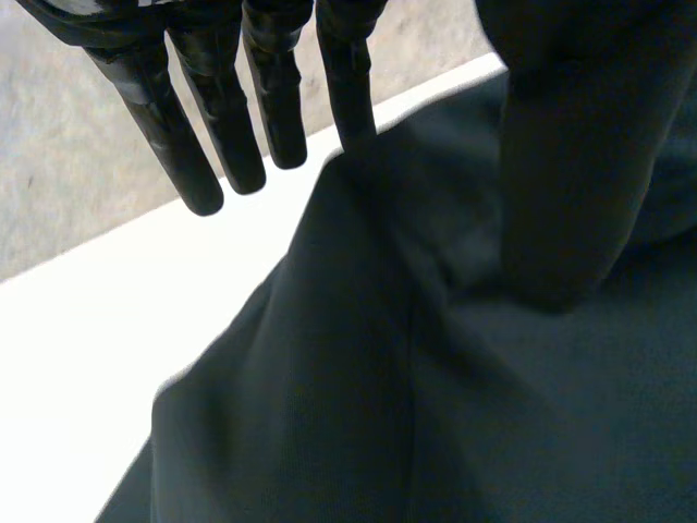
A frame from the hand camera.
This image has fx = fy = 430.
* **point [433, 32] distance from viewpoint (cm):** 78.4
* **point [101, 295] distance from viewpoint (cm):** 48.6
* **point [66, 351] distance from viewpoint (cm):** 42.5
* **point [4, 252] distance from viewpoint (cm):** 54.6
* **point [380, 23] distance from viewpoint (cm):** 71.8
